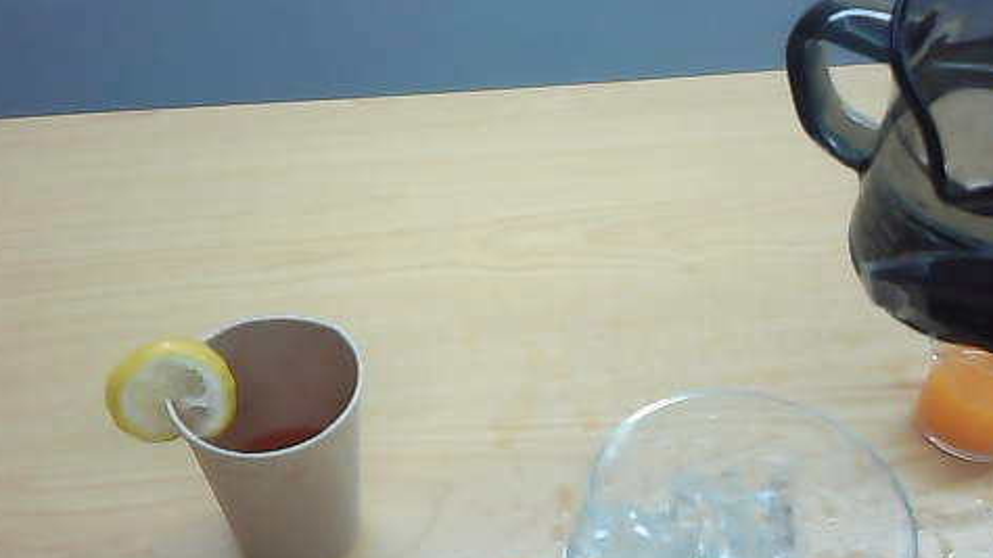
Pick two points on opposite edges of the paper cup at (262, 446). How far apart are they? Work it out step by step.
Physical size ≈ 6.0 cm
Edges: (191, 446), (356, 446)
Size in the image = 356 − 191 = 165 px
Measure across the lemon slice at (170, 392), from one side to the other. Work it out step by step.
Physical size ≈ 3.7 cm
Edges: (170, 339), (170, 437)
Size in the image = 437 − 339 = 98 px
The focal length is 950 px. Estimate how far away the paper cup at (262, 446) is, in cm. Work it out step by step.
Distance from the camera = focal length × physical size ÷ size in the image = 950 × 6.0 ÷ 165 = 34.5 cm
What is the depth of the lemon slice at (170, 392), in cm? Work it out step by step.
Distance from the camera = focal length × physical size ÷ size in the image = 950 × 3.7 ÷ 98 = 35.9 cm
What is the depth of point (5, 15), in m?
0.639
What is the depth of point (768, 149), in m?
0.659
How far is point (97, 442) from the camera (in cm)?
45.8
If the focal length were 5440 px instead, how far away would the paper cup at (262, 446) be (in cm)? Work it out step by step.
Distance from the camera = focal length × physical size ÷ size in the image = 5440 × 6.0 ÷ 165 = 197.8 cm
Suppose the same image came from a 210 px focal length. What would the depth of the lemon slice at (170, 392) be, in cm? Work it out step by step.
Distance from the camera = focal length × physical size ÷ size in the image = 210 × 3.7 ÷ 98 = 7.9 cm
